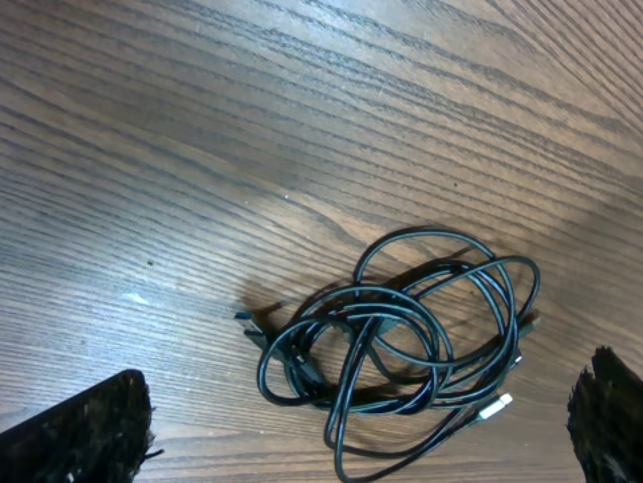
which one closer to camera, point (x=399, y=164) or point (x=624, y=278)?
A. point (x=624, y=278)
B. point (x=399, y=164)
Answer:
B
Measure the straight-line distance from point (x=624, y=278) to point (x=399, y=164).
A. 5.4 inches
B. 14.5 inches
C. 8.8 inches
Answer:
C
how far away is point (x=330, y=313) from the camera in this shot
A. 17.4 inches
B. 5.8 inches
C. 10.0 inches
D. 3.3 inches
Answer:
C
